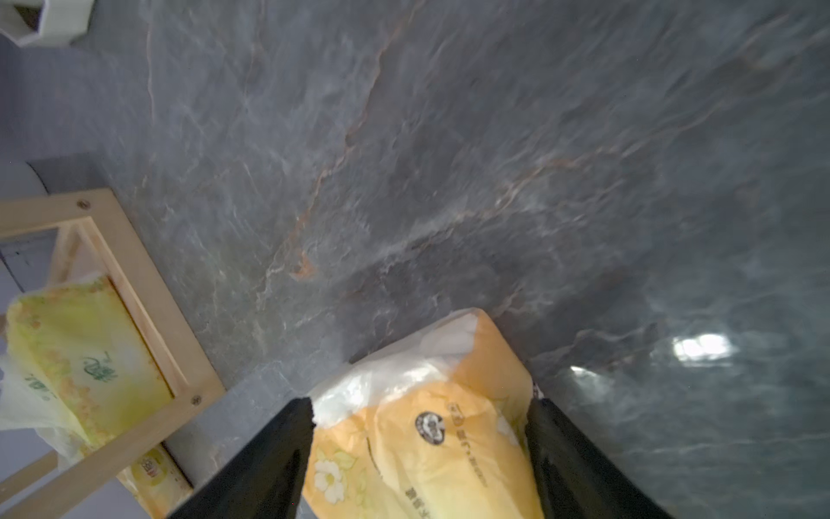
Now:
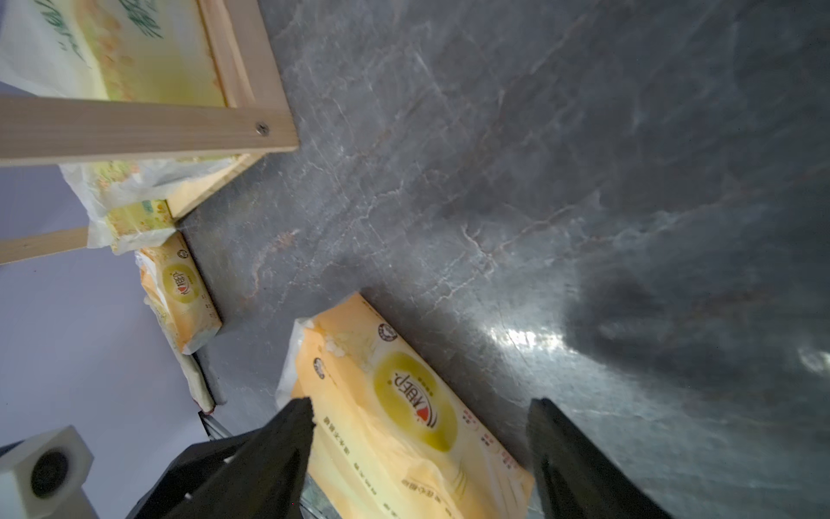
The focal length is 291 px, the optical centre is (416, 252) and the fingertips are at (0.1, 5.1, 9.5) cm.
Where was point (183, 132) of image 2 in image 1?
[140, 443]
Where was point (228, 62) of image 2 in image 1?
[166, 362]
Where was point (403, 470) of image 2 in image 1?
out of view
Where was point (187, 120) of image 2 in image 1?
[143, 432]
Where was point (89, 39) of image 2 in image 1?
[70, 406]
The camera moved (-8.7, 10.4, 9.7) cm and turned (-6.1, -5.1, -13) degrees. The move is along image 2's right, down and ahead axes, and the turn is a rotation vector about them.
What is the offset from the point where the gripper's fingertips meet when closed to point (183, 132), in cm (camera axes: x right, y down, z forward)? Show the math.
Match in image 1: (140, 443)
Lens distortion: small, but non-square pixels can throw off triangulation
Depth by eye ≈ 12.7 cm
Right of the camera ≈ -10.2 cm
Down from the camera ≈ -4.9 cm
Offset = (right, down, depth) − fingertips = (-10.2, -4.9, 12.7) − (0.1, 5.1, 9.5) = (-10.3, -10.0, 3.2) cm
If I closed now, would that point be between the fingertips? no
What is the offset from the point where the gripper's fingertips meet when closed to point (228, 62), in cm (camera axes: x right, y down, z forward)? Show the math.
Match in image 1: (166, 362)
Lens distortion: small, but non-square pixels can throw off triangulation
Depth by eye ≈ 15.2 cm
Right of the camera ≈ -9.9 cm
Down from the camera ≈ -9.2 cm
Offset = (right, down, depth) − fingertips = (-9.9, -9.2, 15.2) − (0.1, 5.1, 9.5) = (-10.0, -14.3, 5.7) cm
If I closed now, would that point be between the fingertips? no
